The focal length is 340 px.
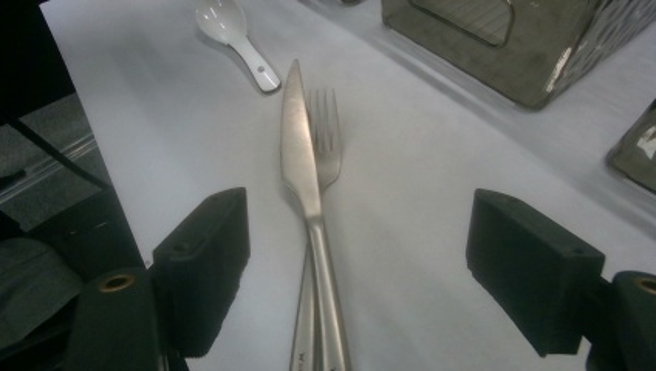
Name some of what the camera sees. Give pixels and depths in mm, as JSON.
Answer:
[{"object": "steel knife", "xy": [297, 155], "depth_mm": 201}]

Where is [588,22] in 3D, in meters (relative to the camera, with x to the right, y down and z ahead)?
(0.127, -0.080, 0.163)

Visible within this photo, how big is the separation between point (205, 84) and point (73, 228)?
0.780 ft

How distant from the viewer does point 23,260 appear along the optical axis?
0.823ft

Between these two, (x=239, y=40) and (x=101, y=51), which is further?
(x=101, y=51)

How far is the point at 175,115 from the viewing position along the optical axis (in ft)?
0.86

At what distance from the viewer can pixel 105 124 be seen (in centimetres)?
26.8

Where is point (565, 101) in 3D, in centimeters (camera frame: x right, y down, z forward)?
(15.4, -5.5, 21.6)

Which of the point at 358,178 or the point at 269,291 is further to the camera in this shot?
the point at 358,178

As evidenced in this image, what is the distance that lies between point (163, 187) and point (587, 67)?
0.941 ft

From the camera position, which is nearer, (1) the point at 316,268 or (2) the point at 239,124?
(1) the point at 316,268

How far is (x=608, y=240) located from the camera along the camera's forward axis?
0.17 metres

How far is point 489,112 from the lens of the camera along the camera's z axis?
0.22 meters

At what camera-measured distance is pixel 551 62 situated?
0.602 ft

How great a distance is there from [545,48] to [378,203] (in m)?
0.12

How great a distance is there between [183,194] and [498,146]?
20.3 cm

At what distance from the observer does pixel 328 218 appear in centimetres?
19.6

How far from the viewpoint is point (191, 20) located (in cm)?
33.2
